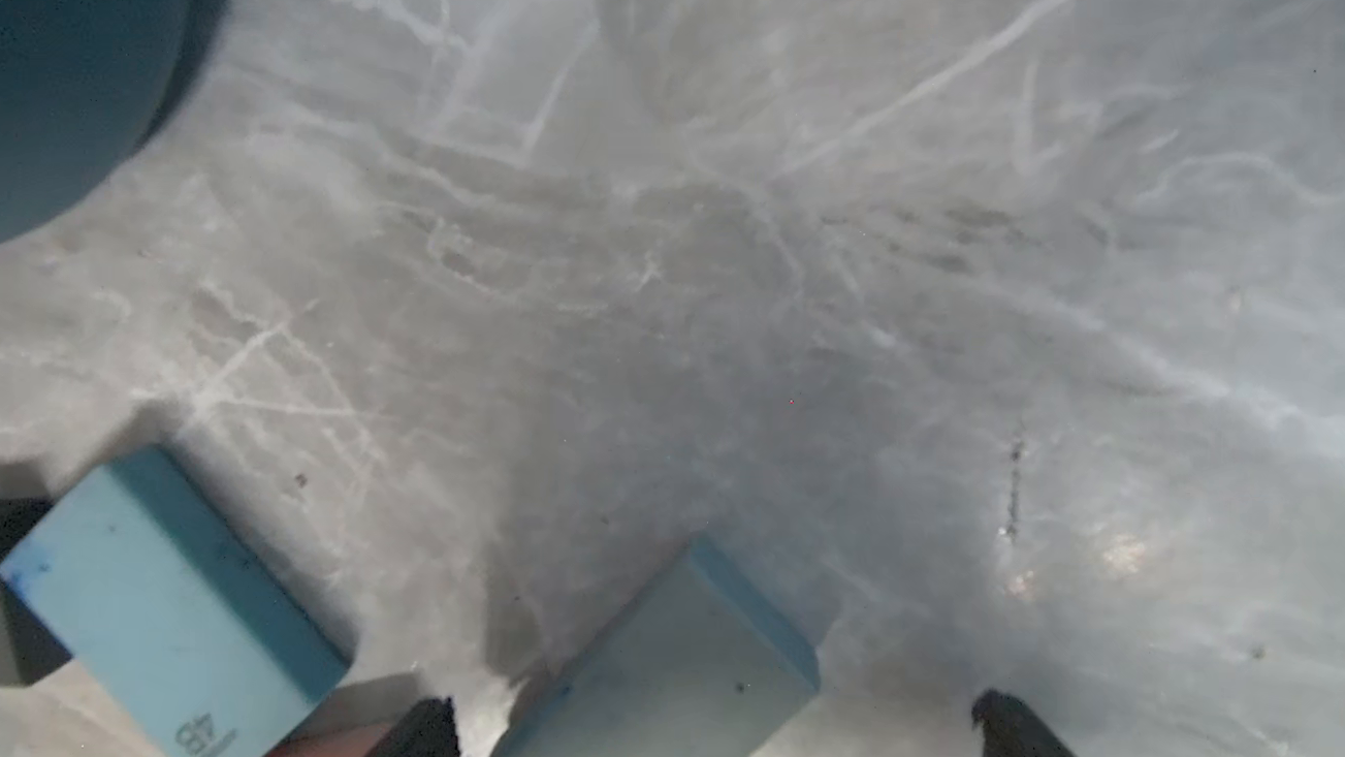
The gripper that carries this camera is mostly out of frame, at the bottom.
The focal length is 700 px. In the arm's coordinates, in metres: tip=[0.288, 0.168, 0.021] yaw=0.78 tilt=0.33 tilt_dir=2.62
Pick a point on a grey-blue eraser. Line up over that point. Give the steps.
Grey-blue eraser: at (695, 676)
Spot straight below the gripper: (723, 735)
Gap right in the image: about -0.005 m
Gap up in the image: about 0.008 m
Image right, in the arm's axes = (cos(yaw), sin(yaw)) = (cos(0.78), sin(0.78)) = (0.711, 0.703)
Image up, in the arm's axes = (-sin(yaw), cos(yaw)) = (-0.703, 0.711)
Move = gap right * image right + gap up * image up = -0.005 * (0.711, 0.703) + 0.008 * (-0.703, 0.711) = (-0.009, 0.002) m
Target = tip + move = (0.288, 0.168) + (-0.009, 0.002) = (0.279, 0.170) m
Distance to move = sqrt((-0.009)^2 + 0.002^2) = 0.009 m
Lined up before the move (within 0.02 m)? 0.009 < 0.02, so yes
